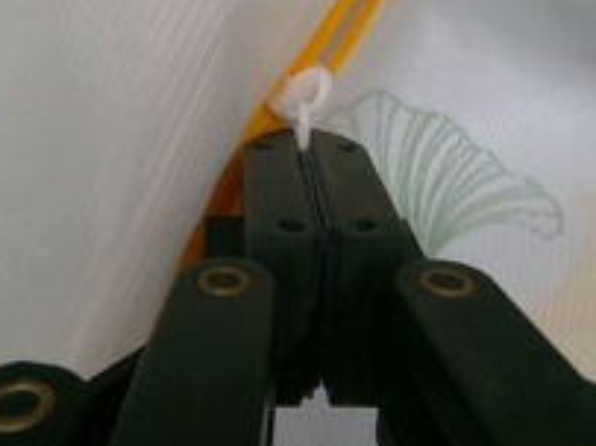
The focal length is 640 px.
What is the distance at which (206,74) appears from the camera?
0.108 meters

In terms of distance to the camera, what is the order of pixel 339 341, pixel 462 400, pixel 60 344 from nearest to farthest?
1. pixel 462 400
2. pixel 339 341
3. pixel 60 344

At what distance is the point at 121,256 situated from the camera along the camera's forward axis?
10.6cm

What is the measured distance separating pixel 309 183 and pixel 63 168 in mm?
54

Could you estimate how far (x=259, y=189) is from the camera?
0.081m

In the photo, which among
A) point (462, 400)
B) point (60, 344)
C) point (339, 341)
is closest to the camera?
point (462, 400)

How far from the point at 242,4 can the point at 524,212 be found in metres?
0.067

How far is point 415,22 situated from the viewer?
0.129 metres

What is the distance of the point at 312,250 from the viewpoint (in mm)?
71

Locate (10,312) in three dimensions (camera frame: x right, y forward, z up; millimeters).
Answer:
(-49, 106, -15)

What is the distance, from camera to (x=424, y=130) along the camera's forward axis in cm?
12.7

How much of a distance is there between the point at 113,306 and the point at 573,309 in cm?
8.5

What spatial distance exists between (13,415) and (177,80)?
7.1cm

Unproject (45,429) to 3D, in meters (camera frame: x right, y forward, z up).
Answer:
(-0.019, 0.048, -0.016)

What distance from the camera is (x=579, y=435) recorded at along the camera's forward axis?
45 mm

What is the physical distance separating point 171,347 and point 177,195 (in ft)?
0.190

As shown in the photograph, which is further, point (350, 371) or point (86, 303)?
point (86, 303)

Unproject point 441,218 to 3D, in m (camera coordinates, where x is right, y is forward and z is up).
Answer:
(0.027, 0.123, 0.001)

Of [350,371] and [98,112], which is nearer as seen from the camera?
[350,371]

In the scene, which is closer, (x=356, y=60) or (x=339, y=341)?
(x=339, y=341)

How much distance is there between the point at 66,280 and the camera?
0.110m

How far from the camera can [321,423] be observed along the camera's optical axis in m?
0.111

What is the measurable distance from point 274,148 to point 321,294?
1.15 inches
